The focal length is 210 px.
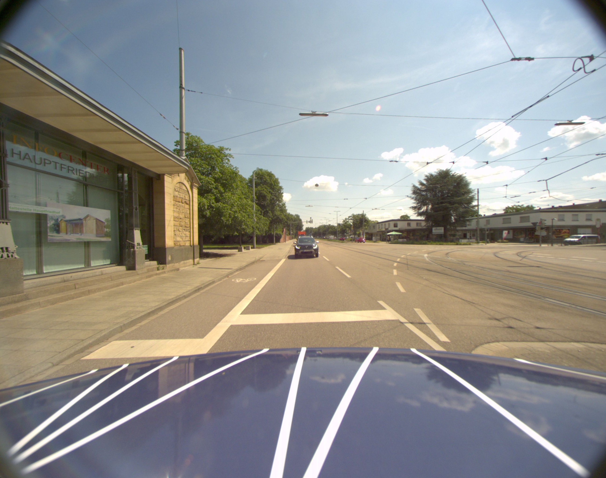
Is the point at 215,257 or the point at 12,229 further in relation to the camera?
the point at 215,257

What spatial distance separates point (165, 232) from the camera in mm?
9008

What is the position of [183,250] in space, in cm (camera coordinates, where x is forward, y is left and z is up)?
(1047, 595, -46)

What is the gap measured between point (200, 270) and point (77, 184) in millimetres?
5518

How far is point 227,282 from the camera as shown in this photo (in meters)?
8.45

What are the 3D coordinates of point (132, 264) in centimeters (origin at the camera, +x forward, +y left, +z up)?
(732, 591, -79)

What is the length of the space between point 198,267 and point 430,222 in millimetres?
63259

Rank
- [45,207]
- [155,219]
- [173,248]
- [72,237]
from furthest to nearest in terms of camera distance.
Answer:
1. [173,248]
2. [155,219]
3. [72,237]
4. [45,207]

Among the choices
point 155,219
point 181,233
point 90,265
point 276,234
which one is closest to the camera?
point 90,265

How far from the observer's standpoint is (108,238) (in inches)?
276

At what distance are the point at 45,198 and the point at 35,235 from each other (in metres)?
0.96

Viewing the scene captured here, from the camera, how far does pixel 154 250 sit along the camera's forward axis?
350 inches

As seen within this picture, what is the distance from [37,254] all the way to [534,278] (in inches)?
621

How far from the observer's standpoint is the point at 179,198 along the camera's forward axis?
405 inches

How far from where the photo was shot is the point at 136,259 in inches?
294

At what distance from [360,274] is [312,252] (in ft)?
24.7

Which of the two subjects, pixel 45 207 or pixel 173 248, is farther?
pixel 173 248

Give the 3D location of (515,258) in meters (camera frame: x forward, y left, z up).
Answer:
(15.28, -15.16, -1.22)

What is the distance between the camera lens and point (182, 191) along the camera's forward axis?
34.4ft

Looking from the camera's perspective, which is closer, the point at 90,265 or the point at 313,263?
the point at 90,265

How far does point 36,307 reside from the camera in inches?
175

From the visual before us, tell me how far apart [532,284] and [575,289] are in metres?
0.89

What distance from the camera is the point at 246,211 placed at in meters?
17.4
